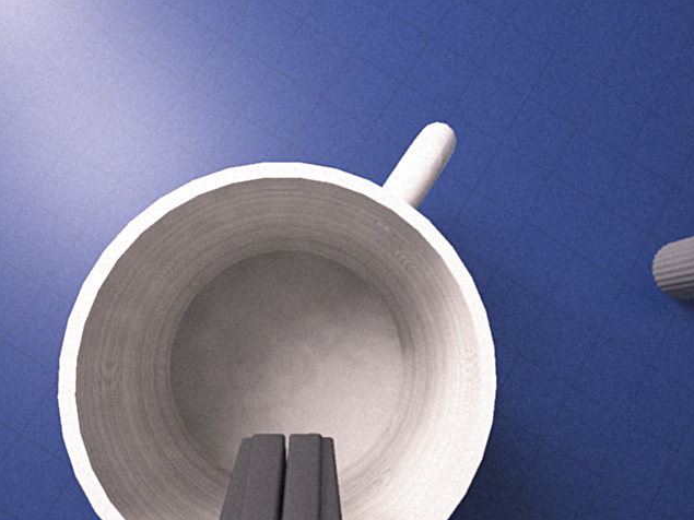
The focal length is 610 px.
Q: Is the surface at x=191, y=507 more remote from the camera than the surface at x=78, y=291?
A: Nope
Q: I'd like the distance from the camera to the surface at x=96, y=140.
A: Around 8.9 in
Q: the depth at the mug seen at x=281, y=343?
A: Around 8.5 in
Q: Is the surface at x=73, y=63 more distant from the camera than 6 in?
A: Yep
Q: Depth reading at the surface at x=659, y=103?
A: Around 9.8 in
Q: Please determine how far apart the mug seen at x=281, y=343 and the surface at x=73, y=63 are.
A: Around 5.2 in
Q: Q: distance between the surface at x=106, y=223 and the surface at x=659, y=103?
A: Around 8.8 in
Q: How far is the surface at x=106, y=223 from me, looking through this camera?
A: Around 8.7 in
